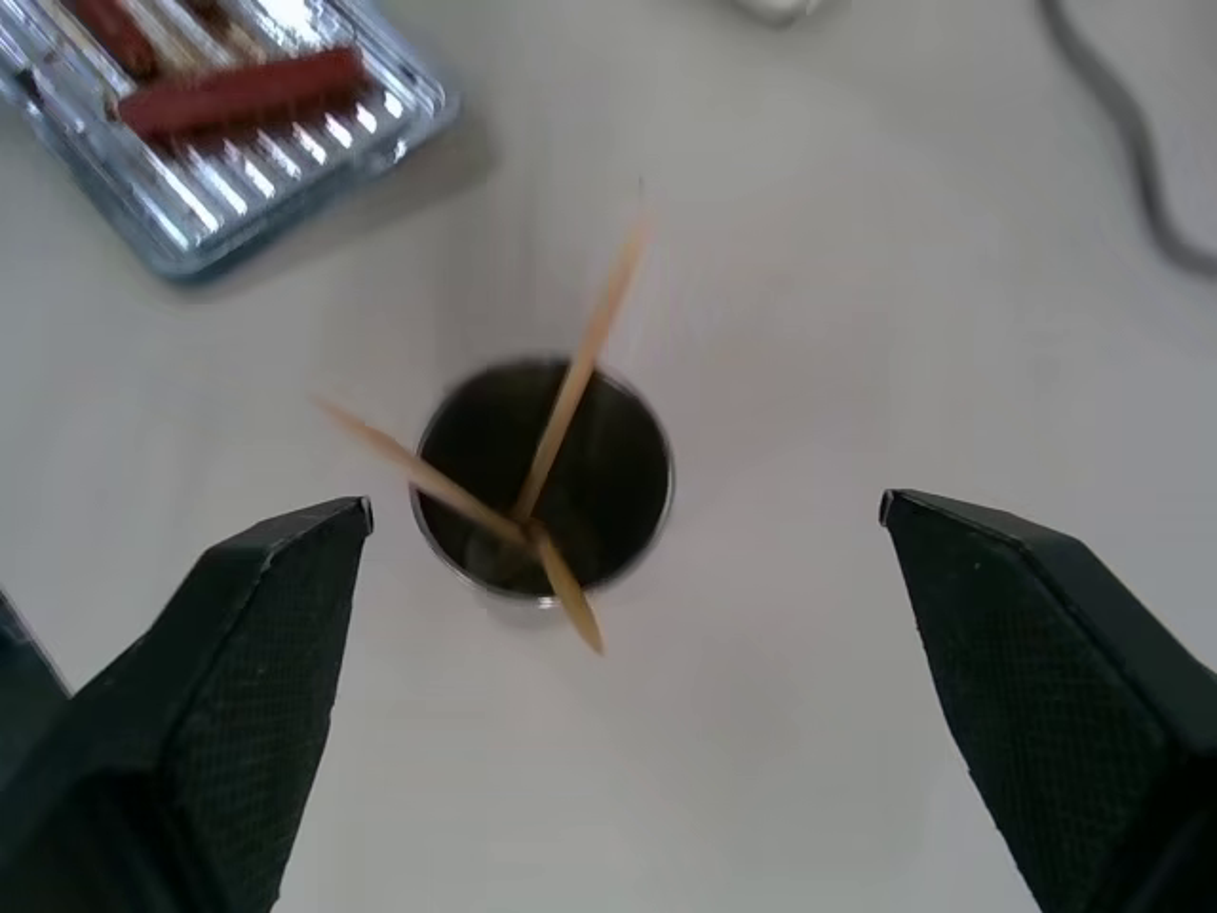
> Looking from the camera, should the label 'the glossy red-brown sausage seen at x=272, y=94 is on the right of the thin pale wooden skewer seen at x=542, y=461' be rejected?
Yes.
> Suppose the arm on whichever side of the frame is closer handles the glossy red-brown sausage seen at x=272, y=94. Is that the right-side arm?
No.
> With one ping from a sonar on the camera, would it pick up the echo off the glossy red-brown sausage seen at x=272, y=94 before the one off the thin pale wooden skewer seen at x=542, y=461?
No.
